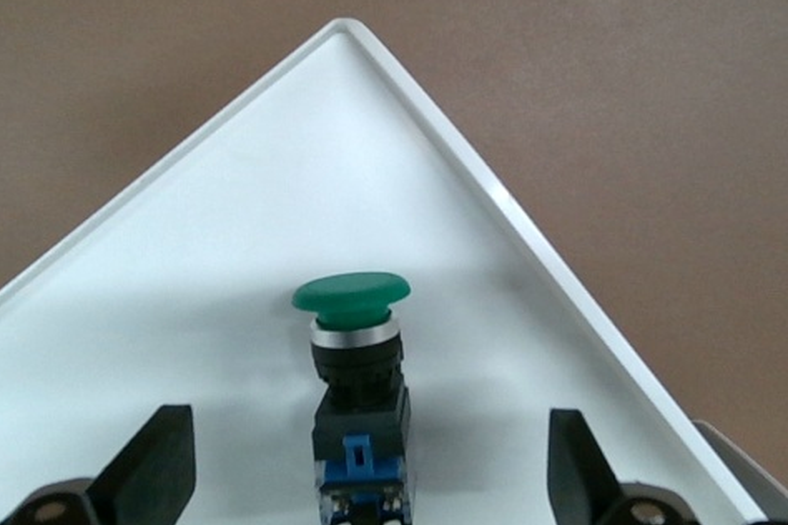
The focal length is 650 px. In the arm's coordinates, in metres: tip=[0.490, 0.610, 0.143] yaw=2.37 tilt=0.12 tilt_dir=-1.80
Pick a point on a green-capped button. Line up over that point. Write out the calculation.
Green-capped button: pixel (351, 301)
Spot straight below the gripper: (396, 372)
Offset right in the image ≈ -0.014 m
Offset up in the image ≈ 0.024 m
Image right, in the arm's axes = (cos(yaw), sin(yaw)) = (cos(2.37), sin(2.37)) = (-0.717, 0.697)
Image up, in the arm's axes = (-sin(yaw), cos(yaw)) = (-0.697, -0.717)
Move = offset right * image right + offset up * image up = -0.014 * (-0.717, 0.697) + 0.024 * (-0.697, -0.717) = (-0.007, -0.027) m
Target = tip + move = (0.490, 0.610) + (-0.007, -0.027) = (0.483, 0.583) m
Length of the move = sqrt((-0.007)^2 + (-0.027)^2) = 0.028 m
Lined up before the move (within 0.02 m)? 0.028 >= 0.02, so no
